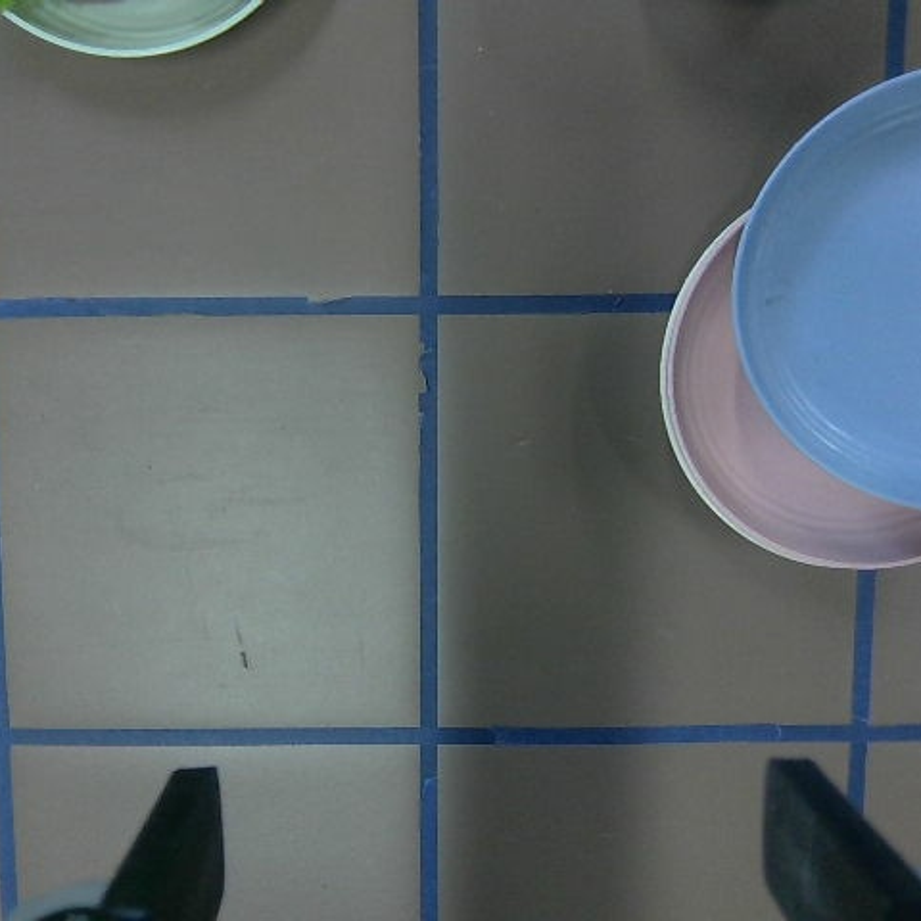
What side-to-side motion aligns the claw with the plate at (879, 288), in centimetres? 22 to the right
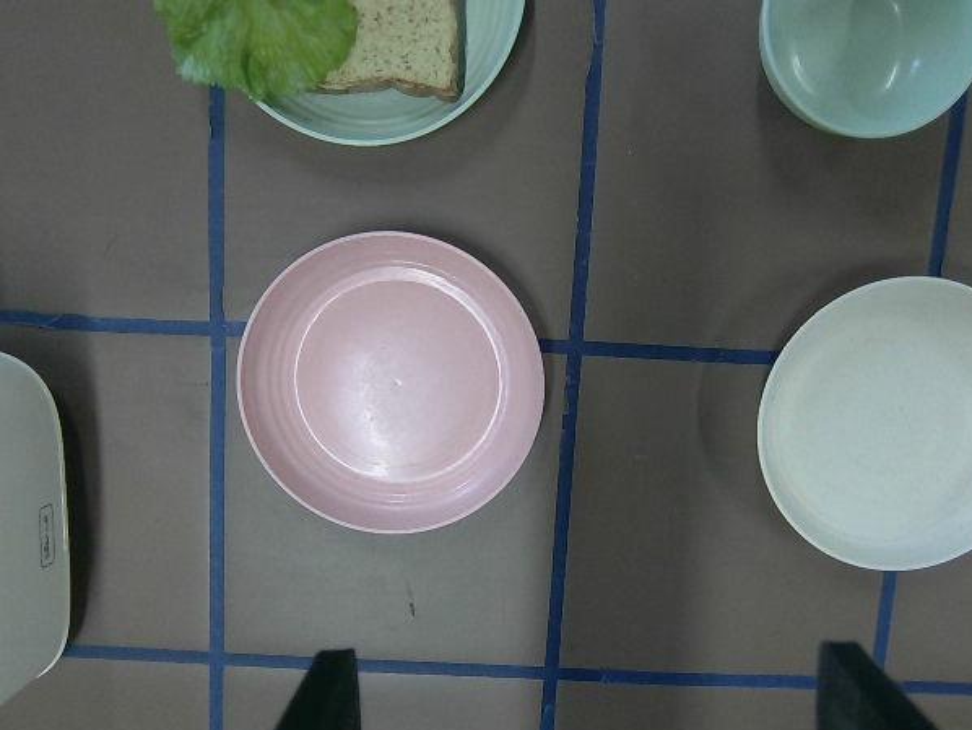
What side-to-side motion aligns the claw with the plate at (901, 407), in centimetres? 25 to the right
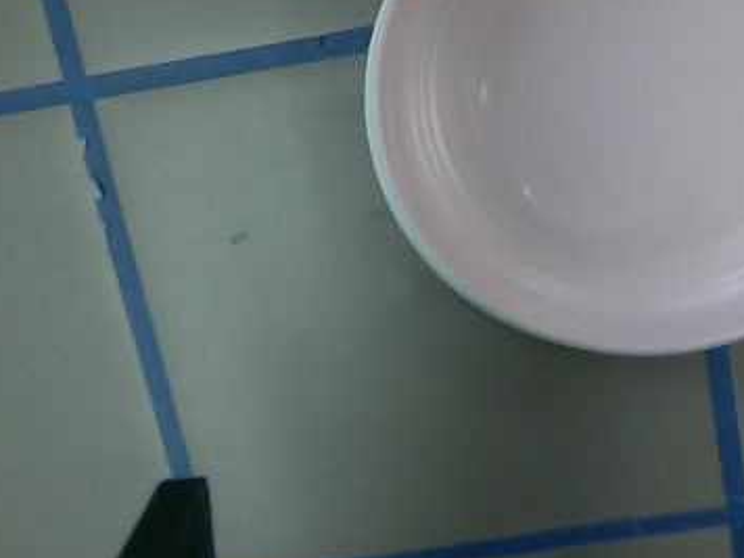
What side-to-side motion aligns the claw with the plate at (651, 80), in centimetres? 7 to the right
